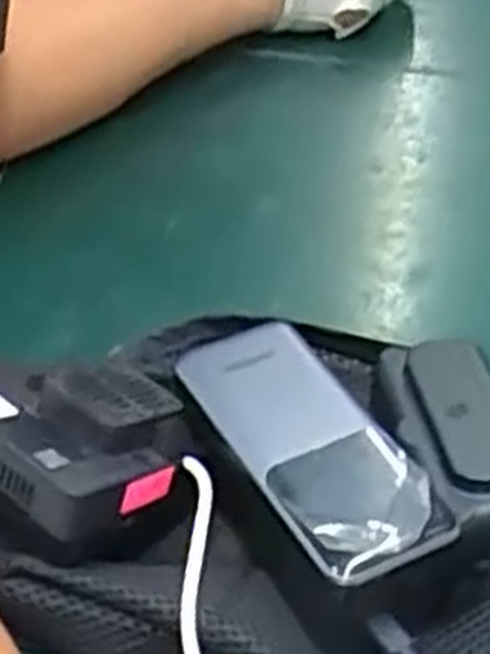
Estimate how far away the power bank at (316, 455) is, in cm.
39.6
